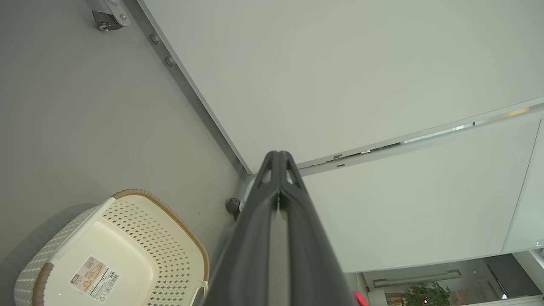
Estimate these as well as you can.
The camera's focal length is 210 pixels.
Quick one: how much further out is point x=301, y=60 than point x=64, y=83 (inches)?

Roughly 9.2 inches

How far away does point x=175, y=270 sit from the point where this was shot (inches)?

Roughly 19.5 inches

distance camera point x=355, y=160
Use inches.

Roughly 34.7 inches

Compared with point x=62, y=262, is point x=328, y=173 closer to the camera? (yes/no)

No

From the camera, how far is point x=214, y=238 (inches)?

Roughly 29.3 inches

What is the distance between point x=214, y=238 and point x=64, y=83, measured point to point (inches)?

Roughly 24.3 inches

